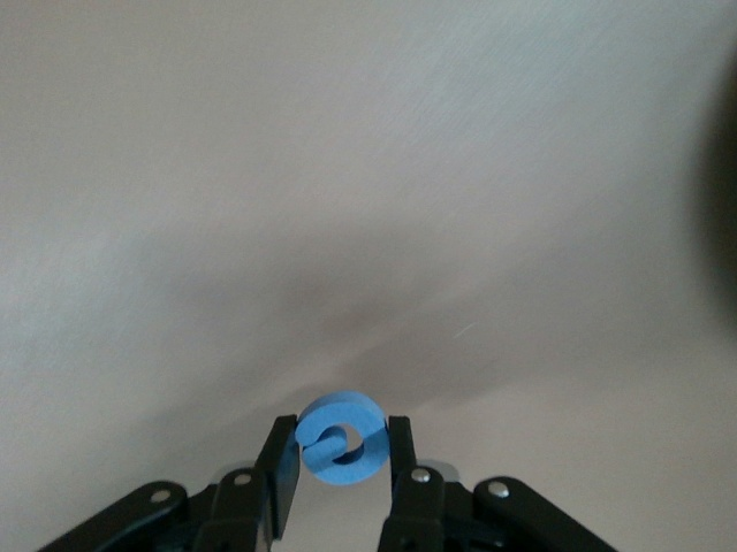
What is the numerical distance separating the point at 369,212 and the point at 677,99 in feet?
0.408

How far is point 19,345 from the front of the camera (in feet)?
0.594

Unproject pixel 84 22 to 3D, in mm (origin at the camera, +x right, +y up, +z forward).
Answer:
(-103, 92, 158)

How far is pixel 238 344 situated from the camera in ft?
0.600

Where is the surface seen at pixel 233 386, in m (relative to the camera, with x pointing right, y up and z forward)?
(-0.058, -0.046, 0.186)

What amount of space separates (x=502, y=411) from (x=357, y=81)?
0.147 metres

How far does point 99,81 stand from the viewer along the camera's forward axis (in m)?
0.162

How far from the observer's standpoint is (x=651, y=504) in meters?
0.202

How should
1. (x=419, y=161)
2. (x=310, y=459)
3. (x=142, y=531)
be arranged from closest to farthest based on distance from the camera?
(x=142, y=531), (x=310, y=459), (x=419, y=161)

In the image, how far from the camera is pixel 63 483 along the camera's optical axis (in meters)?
0.194

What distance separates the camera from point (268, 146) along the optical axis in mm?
168

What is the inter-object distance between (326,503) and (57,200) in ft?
0.550

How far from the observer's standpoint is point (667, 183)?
0.173 m

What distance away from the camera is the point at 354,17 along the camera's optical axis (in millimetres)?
160

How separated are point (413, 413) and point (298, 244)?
86mm

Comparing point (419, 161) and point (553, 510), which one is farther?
point (419, 161)

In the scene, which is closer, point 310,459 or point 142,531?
point 142,531

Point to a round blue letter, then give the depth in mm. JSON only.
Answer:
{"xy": [334, 412], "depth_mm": 149}
